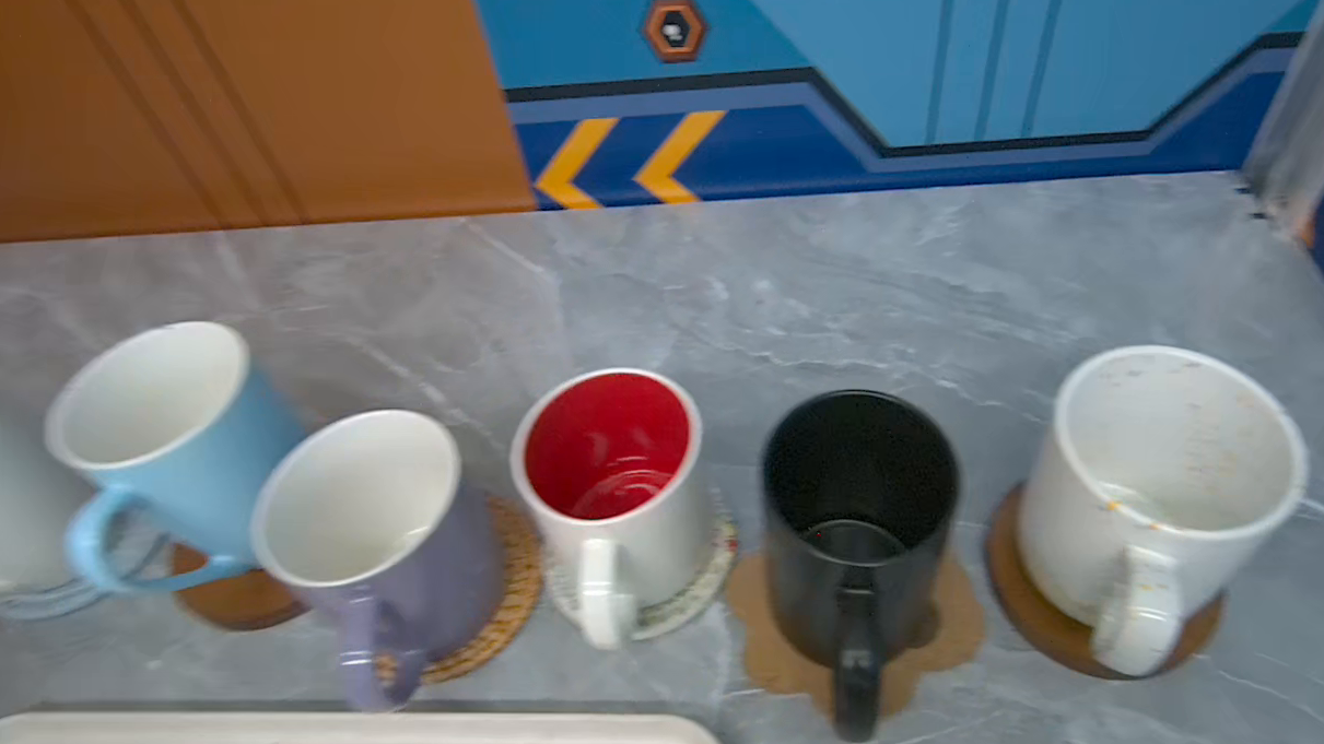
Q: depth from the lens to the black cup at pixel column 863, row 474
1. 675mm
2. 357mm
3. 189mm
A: 2. 357mm
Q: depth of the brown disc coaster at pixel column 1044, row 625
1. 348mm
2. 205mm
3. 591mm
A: 1. 348mm
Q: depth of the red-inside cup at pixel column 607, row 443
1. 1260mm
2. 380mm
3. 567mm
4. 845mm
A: 2. 380mm
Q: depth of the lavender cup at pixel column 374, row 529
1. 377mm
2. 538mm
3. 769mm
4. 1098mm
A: 1. 377mm
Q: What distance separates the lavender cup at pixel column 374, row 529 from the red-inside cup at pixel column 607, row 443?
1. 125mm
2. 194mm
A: 1. 125mm
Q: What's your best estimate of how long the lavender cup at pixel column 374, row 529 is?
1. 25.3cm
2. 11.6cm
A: 2. 11.6cm
